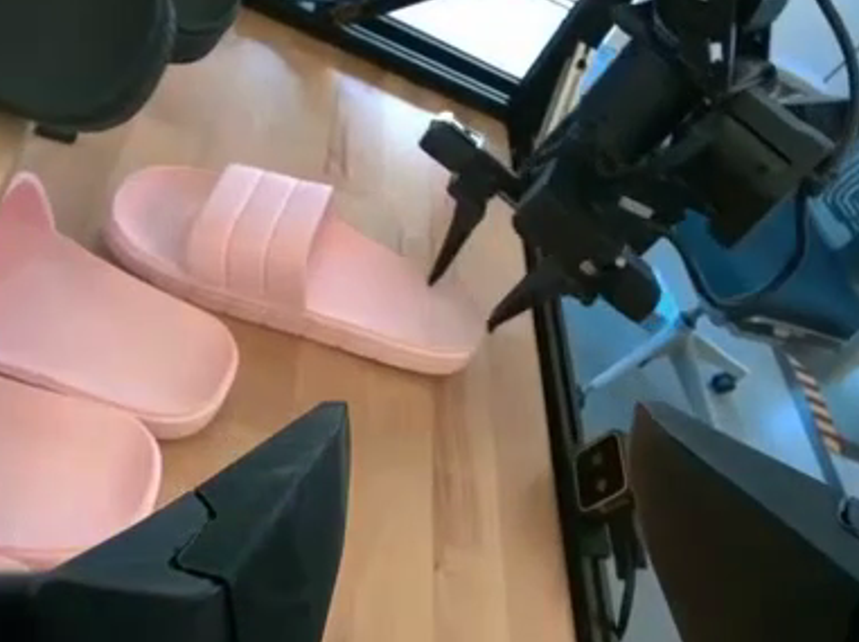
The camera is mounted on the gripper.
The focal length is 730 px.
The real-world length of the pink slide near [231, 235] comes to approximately 0.261 m.
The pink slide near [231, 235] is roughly 0.093 m across.
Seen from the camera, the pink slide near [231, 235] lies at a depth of 0.433 m.
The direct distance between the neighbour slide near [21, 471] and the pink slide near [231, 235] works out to 0.174 m.
